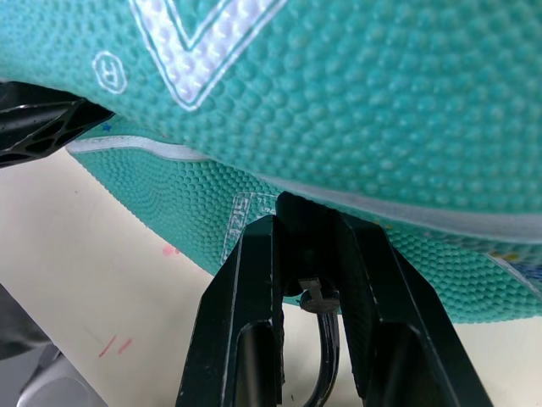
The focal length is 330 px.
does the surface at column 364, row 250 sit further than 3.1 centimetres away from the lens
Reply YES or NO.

YES.

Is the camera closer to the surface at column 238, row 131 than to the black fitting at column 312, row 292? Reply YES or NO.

YES.

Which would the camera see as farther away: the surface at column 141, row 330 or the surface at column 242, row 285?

The surface at column 141, row 330.

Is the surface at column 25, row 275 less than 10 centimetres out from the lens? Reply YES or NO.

NO.

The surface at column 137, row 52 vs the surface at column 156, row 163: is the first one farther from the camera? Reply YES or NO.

NO.

